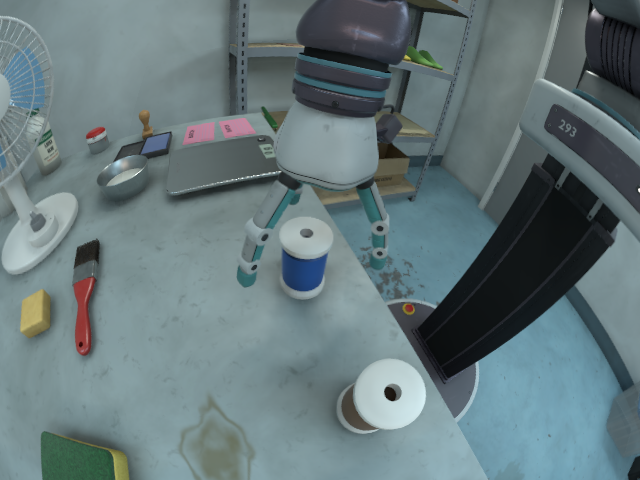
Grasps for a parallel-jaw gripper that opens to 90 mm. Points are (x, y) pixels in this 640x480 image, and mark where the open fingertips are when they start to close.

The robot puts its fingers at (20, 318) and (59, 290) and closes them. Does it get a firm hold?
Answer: Yes

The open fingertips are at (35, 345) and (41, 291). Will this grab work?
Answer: Yes

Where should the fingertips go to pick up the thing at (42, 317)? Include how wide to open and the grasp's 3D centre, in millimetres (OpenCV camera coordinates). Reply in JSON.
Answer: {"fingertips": [[23, 337], [54, 323]], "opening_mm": 71, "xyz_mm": [-357, 115, 166]}

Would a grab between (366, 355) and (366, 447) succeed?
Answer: Yes

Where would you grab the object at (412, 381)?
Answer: [[356, 361], [399, 439]]

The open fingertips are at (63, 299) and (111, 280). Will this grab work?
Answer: Yes

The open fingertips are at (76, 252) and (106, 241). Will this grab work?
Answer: No

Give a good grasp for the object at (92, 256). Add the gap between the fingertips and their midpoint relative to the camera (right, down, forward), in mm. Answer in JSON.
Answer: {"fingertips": [[70, 289], [102, 279]], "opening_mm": 58, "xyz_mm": [-306, 58, 233]}

